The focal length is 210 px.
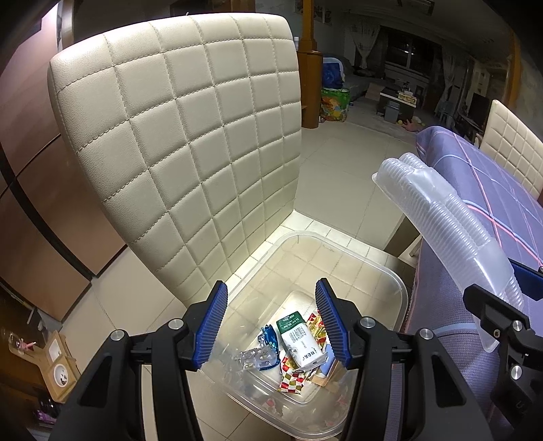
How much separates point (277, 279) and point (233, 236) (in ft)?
0.467

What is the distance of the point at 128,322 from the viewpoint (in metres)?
0.781

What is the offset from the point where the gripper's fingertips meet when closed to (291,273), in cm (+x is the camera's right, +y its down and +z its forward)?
(4.0, 5.4, 29.7)

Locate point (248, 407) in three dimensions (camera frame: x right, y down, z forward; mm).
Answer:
(-25, 197, 168)

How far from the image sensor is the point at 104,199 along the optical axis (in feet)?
0.522

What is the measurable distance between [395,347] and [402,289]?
0.780 ft

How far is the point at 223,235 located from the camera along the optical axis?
0.371 metres

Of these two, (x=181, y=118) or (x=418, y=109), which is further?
(x=418, y=109)

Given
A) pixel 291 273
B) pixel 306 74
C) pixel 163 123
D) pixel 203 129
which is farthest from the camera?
pixel 306 74

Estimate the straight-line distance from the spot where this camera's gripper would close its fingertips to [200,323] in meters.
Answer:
0.060

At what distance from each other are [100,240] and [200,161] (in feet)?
3.604

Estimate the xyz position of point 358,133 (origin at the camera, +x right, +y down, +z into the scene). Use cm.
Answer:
(97.1, -108.9, 201.8)

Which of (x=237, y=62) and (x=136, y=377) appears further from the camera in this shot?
(x=237, y=62)

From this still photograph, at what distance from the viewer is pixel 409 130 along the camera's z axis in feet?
7.457

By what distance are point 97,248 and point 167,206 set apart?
1.098m

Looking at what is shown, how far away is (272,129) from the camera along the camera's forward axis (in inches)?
13.40

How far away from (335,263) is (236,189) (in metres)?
0.209

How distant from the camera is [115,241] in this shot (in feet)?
3.280

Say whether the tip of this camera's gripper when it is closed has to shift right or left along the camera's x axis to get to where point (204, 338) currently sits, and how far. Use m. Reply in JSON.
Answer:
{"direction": "left", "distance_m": 0.028}

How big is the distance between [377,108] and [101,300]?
3876 mm

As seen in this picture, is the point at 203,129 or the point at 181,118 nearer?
the point at 181,118

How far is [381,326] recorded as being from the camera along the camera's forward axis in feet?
0.232

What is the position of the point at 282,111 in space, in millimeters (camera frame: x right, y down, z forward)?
(19, -215, 331)

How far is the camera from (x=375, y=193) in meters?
1.351

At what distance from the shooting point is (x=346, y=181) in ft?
4.709

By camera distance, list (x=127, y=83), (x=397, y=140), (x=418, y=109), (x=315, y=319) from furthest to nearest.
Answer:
(x=418, y=109)
(x=397, y=140)
(x=315, y=319)
(x=127, y=83)

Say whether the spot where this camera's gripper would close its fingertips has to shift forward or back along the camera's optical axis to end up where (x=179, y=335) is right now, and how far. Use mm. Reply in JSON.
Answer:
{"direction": "back", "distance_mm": 62}
